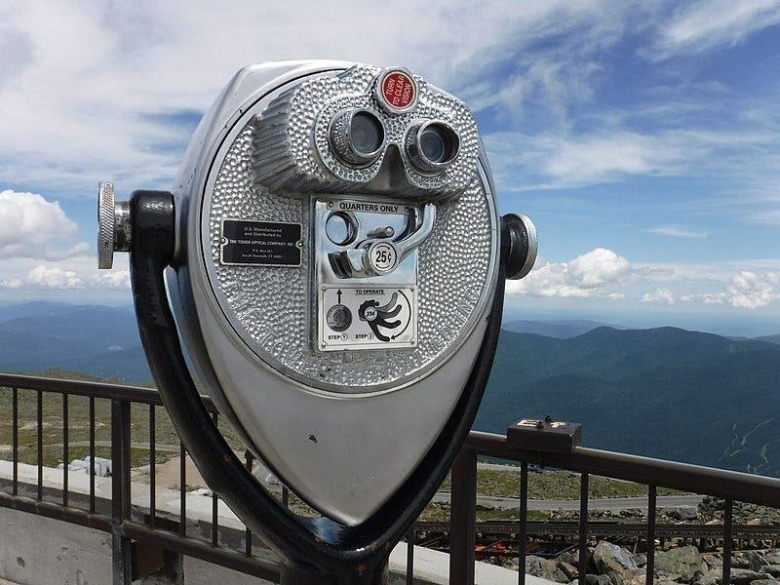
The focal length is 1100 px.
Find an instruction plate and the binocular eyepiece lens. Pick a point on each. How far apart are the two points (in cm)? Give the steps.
Instruction plate: pixel (367, 317), depth ≈ 144.4 cm
Binocular eyepiece lens: pixel (357, 136), depth ≈ 140.4 cm
Offset across the image ≈ 23.2 cm
Depth offset = 144.4 - 140.4 = 4.0 cm
Straight-line distance = √(offset across the image² + depth offset²) = √(23.2² + 4.0²) = 23.5 cm
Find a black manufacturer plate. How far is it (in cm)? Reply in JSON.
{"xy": [260, 244], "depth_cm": 139.2}
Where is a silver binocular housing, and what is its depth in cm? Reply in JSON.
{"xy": [335, 268], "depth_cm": 142.1}
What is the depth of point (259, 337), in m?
1.399
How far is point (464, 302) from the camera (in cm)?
153.6
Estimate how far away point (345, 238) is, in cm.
144.1
